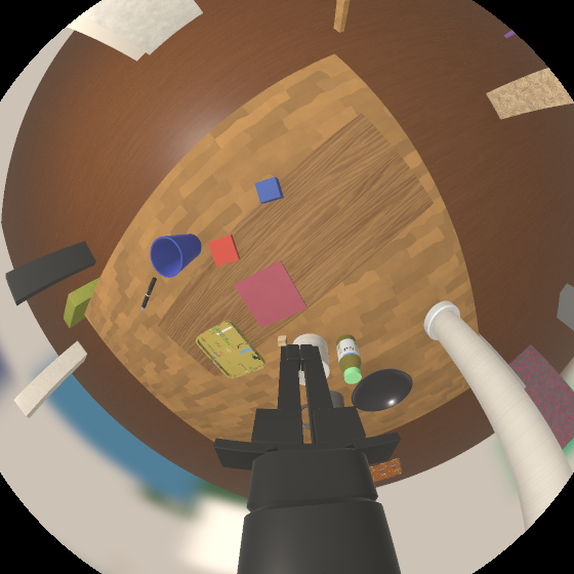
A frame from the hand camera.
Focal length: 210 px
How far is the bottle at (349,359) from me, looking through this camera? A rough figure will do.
351 millimetres
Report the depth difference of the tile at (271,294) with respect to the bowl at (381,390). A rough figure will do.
-75 millimetres
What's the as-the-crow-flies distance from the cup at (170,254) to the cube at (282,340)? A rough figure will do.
275 millimetres
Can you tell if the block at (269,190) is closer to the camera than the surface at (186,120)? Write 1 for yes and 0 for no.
1
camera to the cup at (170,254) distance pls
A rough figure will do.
350 millimetres
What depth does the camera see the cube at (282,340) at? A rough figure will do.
419 millimetres
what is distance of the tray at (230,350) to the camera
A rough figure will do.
460 millimetres
